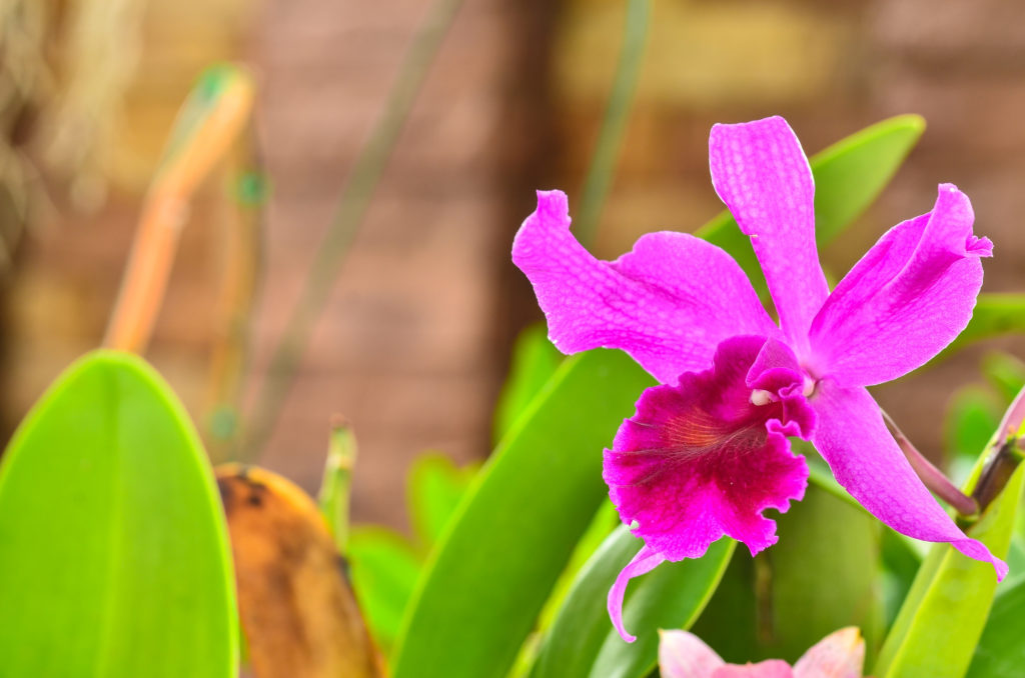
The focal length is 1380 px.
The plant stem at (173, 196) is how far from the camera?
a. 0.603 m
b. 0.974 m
a
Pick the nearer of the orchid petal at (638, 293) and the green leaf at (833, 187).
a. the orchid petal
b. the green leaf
a
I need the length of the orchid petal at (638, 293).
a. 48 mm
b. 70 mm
b
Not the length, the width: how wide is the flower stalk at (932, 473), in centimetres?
0.5 cm.
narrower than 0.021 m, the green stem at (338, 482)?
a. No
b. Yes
b
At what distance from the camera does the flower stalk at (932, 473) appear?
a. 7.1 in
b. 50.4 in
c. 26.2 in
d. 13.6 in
d
